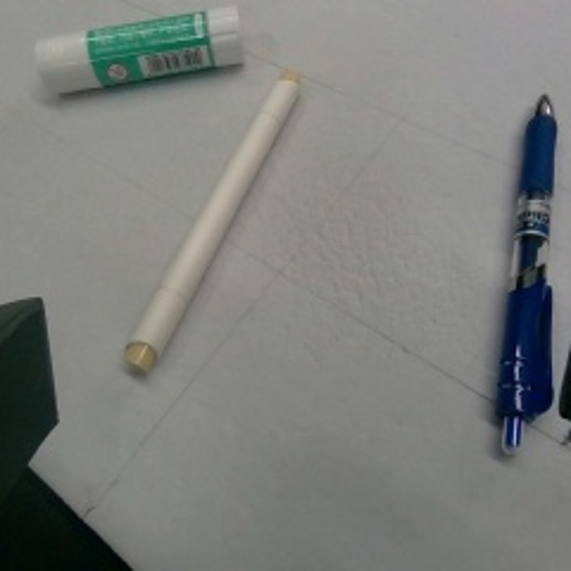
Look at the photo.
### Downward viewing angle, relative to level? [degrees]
63°

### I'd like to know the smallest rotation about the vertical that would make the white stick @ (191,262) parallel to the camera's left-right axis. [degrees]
68°

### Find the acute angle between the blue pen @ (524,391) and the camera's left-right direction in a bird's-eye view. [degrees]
75°

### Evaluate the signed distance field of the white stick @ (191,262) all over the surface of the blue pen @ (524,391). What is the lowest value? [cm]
9.6 cm

